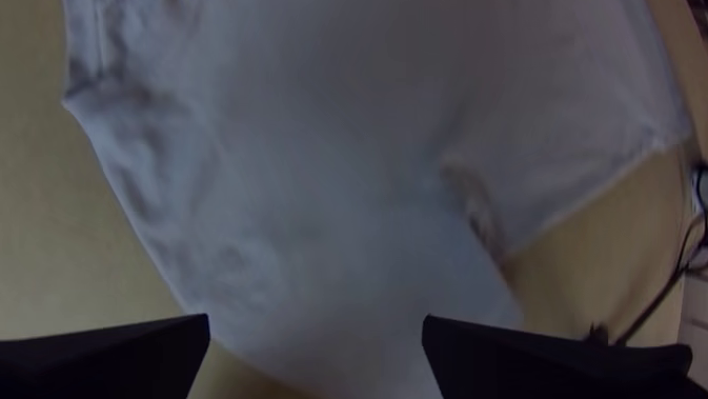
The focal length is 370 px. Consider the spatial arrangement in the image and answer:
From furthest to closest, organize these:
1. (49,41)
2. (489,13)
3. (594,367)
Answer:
(489,13) > (49,41) > (594,367)

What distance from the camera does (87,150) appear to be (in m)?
0.17

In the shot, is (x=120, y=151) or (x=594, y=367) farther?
(x=120, y=151)

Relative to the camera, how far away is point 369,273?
0.22 metres

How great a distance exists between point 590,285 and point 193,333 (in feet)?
1.08

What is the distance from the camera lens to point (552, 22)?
0.877 feet

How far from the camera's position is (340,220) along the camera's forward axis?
0.22m

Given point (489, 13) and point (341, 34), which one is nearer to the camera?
point (341, 34)

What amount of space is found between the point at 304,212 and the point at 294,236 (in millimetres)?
16

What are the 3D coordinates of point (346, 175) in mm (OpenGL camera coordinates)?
(-4, 15, -218)

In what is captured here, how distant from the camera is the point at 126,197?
0.601 feet

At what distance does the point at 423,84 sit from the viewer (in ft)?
0.76

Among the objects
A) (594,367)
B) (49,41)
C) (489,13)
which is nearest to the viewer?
(594,367)

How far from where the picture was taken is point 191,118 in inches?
7.59

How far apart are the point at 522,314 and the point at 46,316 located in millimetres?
348

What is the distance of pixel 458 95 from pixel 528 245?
0.406 feet

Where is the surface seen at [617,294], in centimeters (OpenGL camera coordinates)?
(27.5, -8.8, -29.3)

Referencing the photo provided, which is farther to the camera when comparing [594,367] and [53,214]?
[53,214]

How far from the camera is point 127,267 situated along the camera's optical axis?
0.18 metres

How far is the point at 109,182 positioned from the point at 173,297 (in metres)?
0.08

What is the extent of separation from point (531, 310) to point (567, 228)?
0.243 feet

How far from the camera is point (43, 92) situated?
6.45 inches

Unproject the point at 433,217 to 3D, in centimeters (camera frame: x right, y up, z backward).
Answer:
(5.2, -1.1, -23.4)
